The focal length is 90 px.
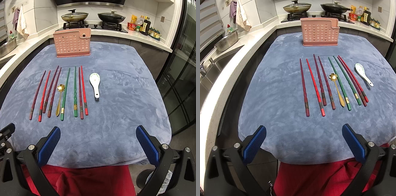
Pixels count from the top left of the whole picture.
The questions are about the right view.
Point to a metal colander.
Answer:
(227,41)

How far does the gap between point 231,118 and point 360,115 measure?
1.407ft

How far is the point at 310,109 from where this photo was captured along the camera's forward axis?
0.24m

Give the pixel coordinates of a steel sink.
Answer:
[200, 84]

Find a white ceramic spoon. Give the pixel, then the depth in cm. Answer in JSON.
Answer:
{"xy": [363, 74], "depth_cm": 26.5}

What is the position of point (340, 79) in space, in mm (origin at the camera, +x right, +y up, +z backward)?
(140, 61, -278)

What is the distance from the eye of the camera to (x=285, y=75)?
31.8cm

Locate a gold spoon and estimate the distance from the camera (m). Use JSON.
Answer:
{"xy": [341, 100], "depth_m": 0.238}

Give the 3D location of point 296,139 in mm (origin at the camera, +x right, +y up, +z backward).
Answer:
(-4, -98, -206)

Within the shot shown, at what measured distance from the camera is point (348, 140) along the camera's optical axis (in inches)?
3.37

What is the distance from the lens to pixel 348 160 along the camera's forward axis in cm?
17.1

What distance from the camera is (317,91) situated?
261mm

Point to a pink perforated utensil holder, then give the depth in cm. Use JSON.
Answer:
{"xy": [319, 34], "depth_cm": 35.0}

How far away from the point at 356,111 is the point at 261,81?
1.088ft

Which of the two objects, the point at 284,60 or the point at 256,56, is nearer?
the point at 284,60

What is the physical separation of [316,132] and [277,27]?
0.88 m

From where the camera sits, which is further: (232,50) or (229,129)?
(232,50)

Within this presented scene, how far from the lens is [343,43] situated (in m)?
0.41

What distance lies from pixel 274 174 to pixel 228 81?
83.2 cm

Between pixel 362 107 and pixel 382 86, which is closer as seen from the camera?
pixel 362 107

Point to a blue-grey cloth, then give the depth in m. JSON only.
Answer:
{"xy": [276, 93], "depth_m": 0.282}

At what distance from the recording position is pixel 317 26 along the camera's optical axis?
1.037ft

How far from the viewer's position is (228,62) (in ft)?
1.16
